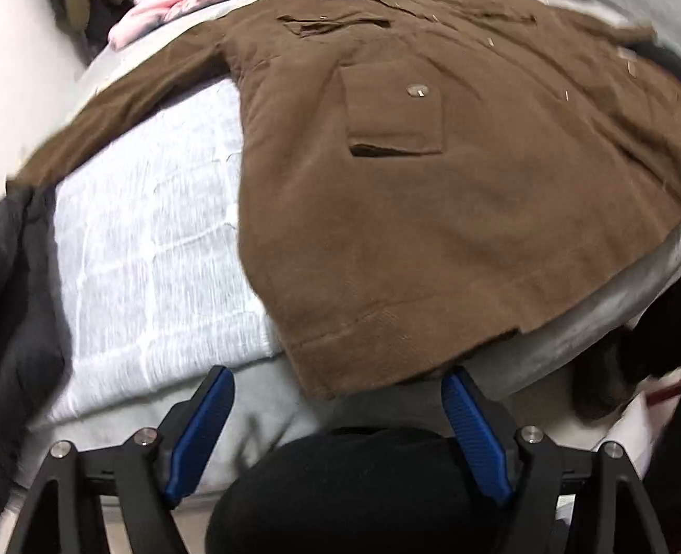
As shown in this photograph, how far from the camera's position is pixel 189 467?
2.60 inches

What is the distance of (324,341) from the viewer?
0.126 m

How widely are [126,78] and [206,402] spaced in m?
0.443

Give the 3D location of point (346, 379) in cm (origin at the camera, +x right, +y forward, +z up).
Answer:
(0.2, 12.1, -4.0)

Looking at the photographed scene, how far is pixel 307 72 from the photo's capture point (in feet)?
0.669

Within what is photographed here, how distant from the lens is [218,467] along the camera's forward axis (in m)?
0.129

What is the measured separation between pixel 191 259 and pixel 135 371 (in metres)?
0.077

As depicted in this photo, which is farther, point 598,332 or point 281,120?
point 281,120

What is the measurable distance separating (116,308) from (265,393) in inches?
4.74

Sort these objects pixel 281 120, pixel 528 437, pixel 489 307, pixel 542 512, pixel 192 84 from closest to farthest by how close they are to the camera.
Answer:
pixel 542 512 → pixel 528 437 → pixel 489 307 → pixel 281 120 → pixel 192 84

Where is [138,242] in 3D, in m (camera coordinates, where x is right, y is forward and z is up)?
(-0.147, 0.200, 0.027)

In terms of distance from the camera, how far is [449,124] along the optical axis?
0.571 feet

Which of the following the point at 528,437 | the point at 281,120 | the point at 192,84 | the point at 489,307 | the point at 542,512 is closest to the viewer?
the point at 542,512

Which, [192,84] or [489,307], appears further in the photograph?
[192,84]

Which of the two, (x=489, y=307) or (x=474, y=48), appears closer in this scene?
(x=489, y=307)

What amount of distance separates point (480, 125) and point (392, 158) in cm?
6.8

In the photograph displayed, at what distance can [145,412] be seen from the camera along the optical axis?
0.469 ft

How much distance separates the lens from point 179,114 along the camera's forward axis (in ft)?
0.860

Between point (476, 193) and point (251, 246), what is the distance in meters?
0.116

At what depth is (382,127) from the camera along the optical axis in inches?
6.85

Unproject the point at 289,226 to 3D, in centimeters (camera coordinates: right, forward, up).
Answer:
(-2.4, 14.9, 2.4)

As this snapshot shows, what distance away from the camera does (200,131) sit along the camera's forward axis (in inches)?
9.56

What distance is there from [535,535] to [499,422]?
4.0cm
